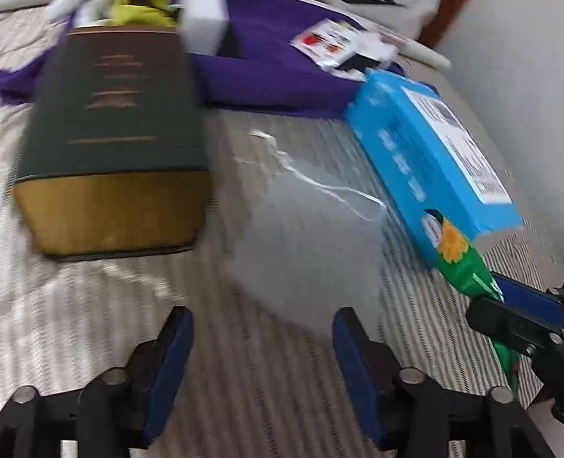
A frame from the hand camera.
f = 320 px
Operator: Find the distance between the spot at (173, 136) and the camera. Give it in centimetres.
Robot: 11.0 centimetres
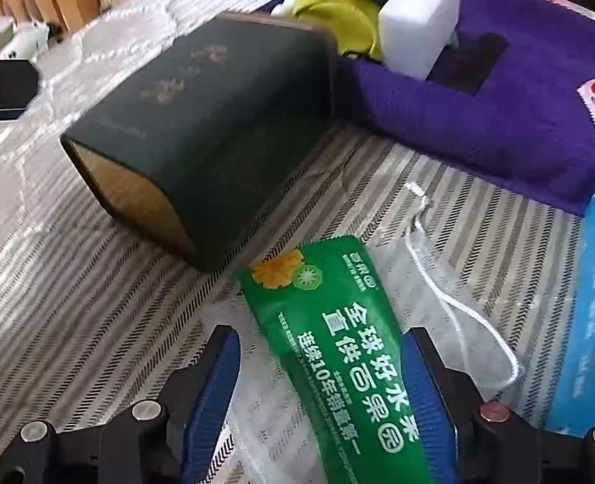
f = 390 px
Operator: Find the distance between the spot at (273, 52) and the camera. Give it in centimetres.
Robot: 16.1 centimetres
